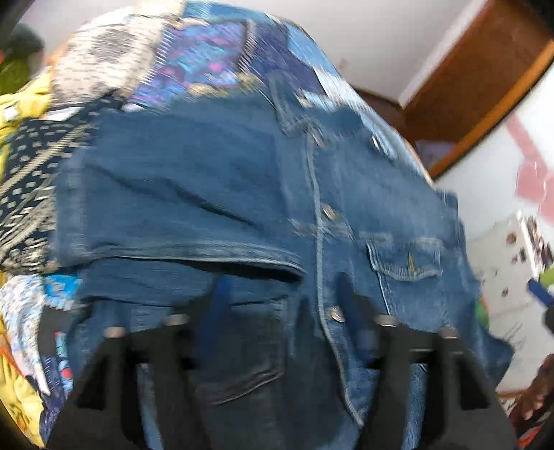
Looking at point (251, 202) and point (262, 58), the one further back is point (262, 58).
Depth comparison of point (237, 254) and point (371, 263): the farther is point (371, 263).
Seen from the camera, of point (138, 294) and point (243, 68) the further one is point (243, 68).
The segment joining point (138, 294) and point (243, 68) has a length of 370 millimetres.
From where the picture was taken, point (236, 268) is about 169 millimetres away.
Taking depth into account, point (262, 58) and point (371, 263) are 411 millimetres apart.
